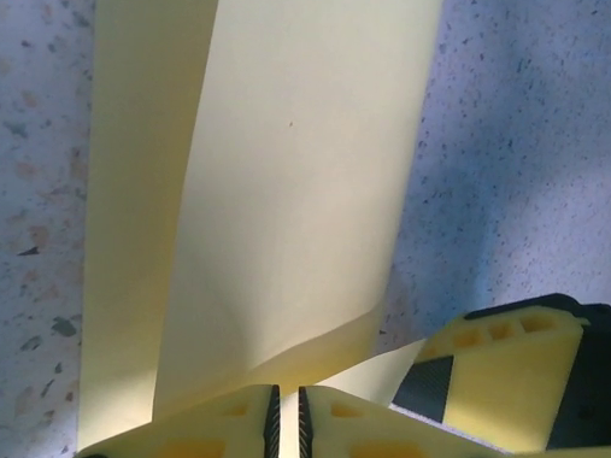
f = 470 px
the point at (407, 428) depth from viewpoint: 7.1 centimetres
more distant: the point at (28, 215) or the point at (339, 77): the point at (339, 77)
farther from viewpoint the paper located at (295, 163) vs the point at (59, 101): the paper located at (295, 163)
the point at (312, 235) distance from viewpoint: 12.5 centimetres
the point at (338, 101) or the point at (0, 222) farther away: the point at (338, 101)
